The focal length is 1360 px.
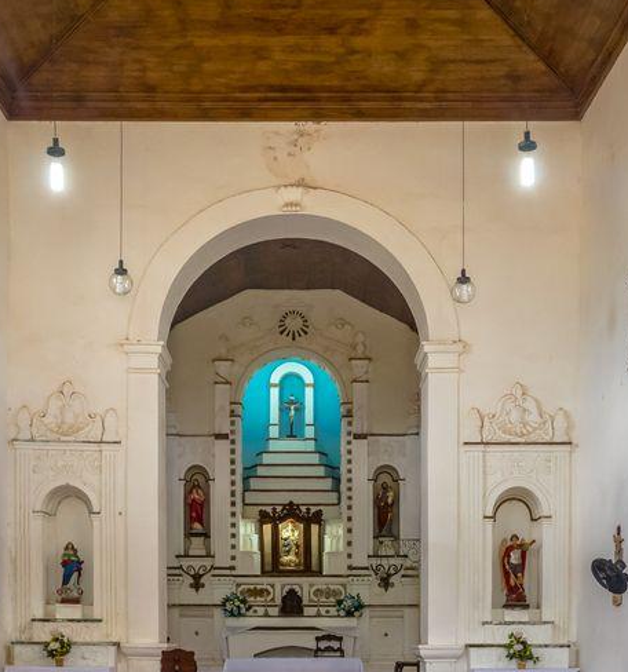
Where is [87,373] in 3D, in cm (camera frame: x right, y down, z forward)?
(-271, 45, 1621)

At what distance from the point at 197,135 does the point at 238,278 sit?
319 inches

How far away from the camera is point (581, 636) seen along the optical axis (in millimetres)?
15571

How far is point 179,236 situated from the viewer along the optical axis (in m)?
16.3

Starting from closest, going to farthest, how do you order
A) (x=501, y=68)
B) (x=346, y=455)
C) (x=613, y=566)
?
(x=613, y=566) < (x=501, y=68) < (x=346, y=455)

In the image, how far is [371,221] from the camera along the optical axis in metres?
16.4

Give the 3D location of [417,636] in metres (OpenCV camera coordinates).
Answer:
(1.86, 5.39, 24.35)

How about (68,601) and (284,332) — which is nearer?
(68,601)

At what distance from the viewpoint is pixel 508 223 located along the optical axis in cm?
1649

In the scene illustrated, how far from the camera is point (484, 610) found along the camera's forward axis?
16.0 meters

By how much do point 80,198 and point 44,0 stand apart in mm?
2673

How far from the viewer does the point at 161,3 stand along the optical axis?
15.3 meters

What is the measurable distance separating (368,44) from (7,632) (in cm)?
795

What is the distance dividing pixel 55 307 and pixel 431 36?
5428 mm

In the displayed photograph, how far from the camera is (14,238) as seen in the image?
16331 mm

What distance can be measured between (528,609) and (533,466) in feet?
5.61

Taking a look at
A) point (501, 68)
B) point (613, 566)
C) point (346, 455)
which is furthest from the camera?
point (346, 455)

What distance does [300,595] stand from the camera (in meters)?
24.4

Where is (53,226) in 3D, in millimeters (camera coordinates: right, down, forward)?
(-3148, -1320, 16363)

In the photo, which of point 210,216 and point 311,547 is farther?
point 311,547

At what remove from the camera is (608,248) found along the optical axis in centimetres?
1484

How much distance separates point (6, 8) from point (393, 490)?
521 inches
